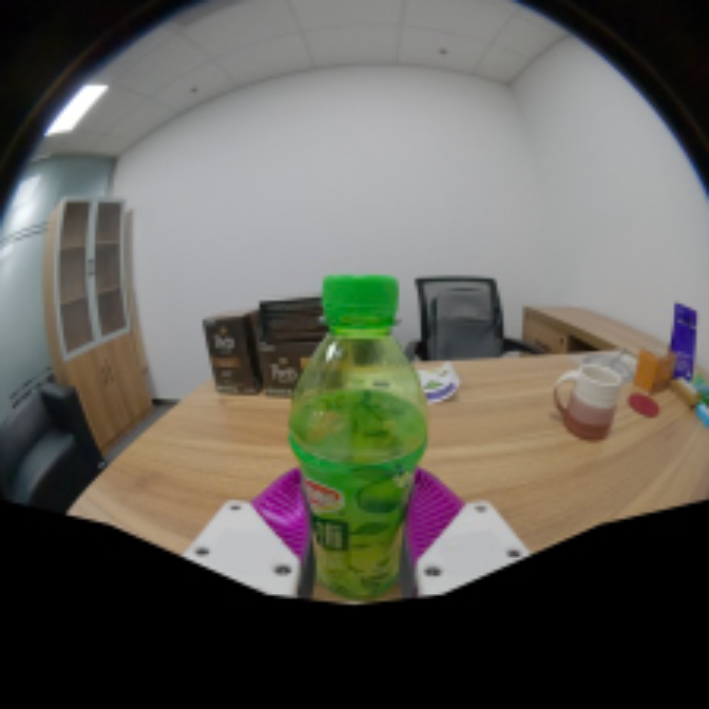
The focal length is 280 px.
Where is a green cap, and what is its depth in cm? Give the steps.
Position in the image: (359, 305)
Edges: (324, 305), (397, 305)
Size in the image = 397 - 324 = 73 px
Real size ≈ 2.4 cm
Distance from the camera = focal length × real size / size in the image = 280 × 2.4 / 73 = 9.2 cm
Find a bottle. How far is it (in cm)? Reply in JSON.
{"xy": [356, 444], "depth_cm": 8.2}
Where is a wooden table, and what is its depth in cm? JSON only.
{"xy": [191, 476], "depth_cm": 26.1}
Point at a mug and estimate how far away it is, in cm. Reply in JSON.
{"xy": [590, 394], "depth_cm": 24.2}
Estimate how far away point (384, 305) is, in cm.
8.7
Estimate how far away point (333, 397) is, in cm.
8.5
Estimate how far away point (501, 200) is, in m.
1.353
